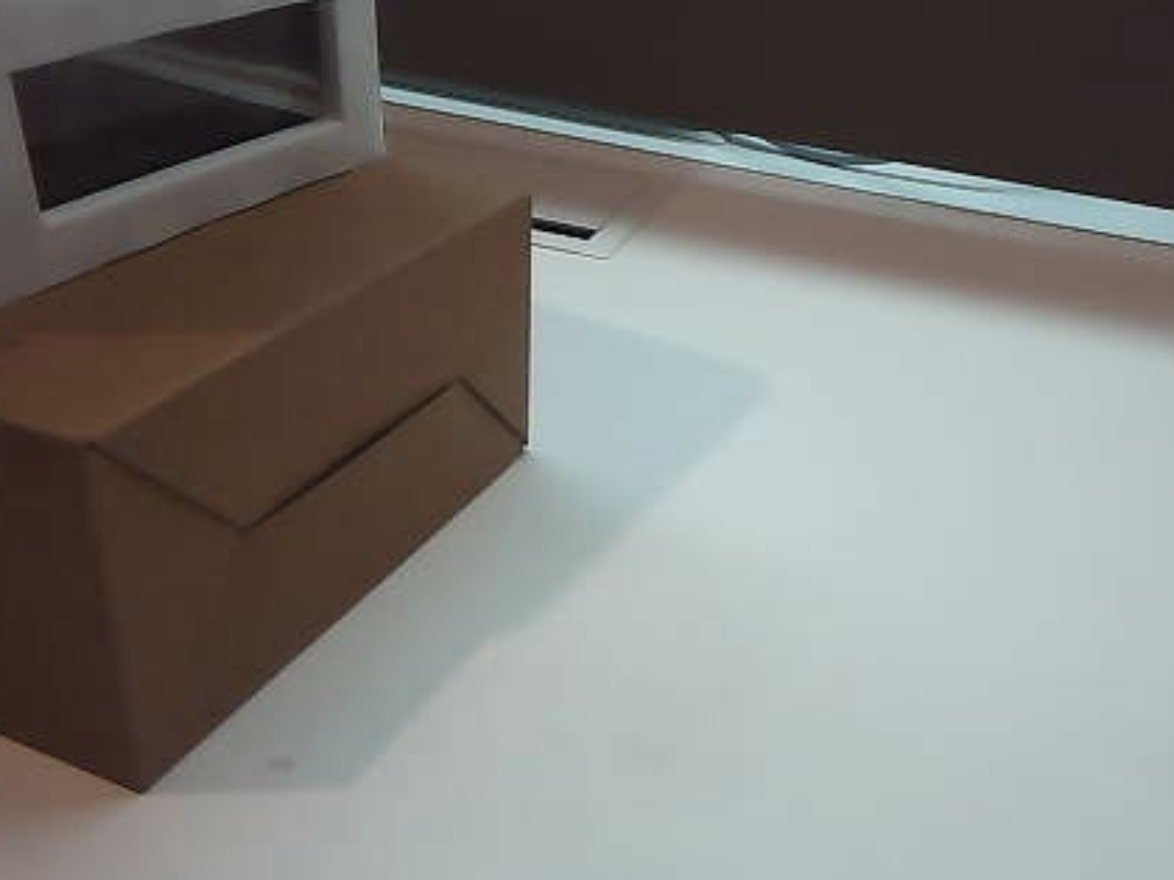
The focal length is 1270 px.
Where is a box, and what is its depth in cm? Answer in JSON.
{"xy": [166, 467], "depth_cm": 26.0}
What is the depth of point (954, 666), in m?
0.349
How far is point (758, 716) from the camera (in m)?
0.324
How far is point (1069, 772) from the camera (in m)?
0.317
